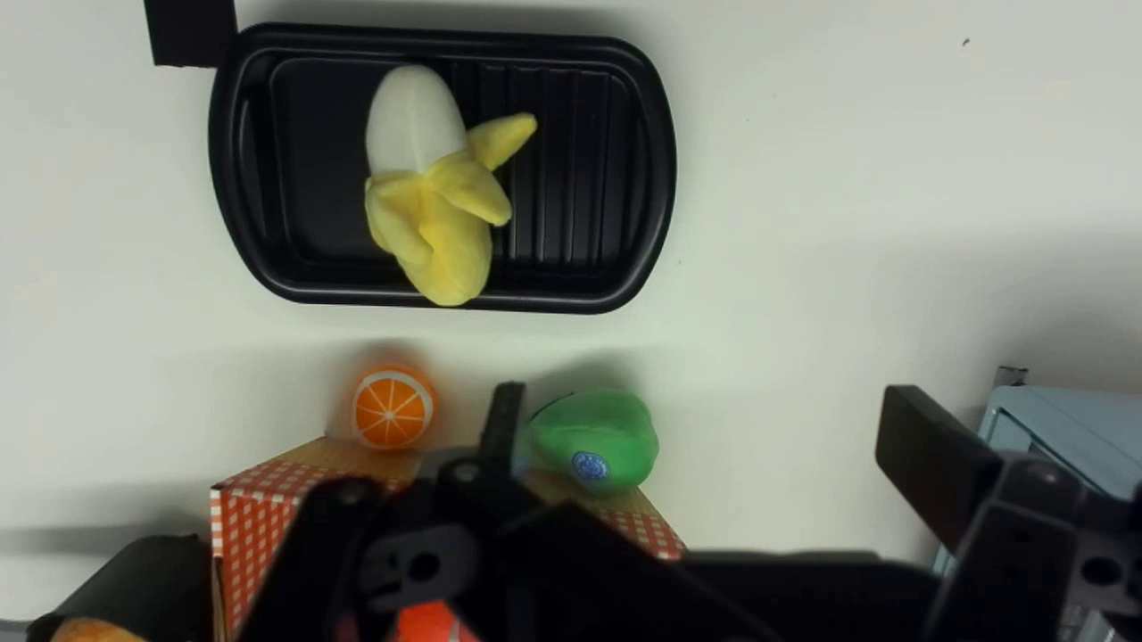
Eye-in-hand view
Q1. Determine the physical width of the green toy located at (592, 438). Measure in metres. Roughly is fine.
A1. Roughly 0.08 metres

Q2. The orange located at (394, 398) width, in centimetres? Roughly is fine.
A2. Roughly 5 centimetres

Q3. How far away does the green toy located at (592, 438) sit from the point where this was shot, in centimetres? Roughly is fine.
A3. Roughly 39 centimetres

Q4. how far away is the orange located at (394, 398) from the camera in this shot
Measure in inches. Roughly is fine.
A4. Roughly 16 inches

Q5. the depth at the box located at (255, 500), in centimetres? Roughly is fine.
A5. Roughly 39 centimetres

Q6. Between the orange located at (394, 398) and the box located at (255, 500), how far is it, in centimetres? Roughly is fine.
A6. Roughly 10 centimetres

